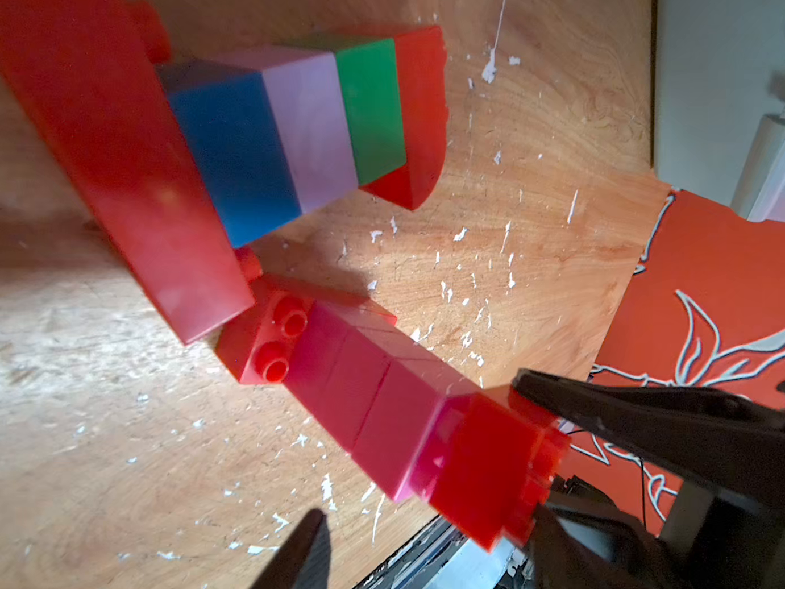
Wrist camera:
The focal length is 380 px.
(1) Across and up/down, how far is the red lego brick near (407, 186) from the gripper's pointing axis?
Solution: Move the gripper 0.5 centimeters to the left and 6.5 centimeters up.
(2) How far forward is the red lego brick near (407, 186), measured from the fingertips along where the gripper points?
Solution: Roughly 6.7 centimeters ahead of the tips.
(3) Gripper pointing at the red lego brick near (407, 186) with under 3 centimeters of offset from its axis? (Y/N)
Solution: N
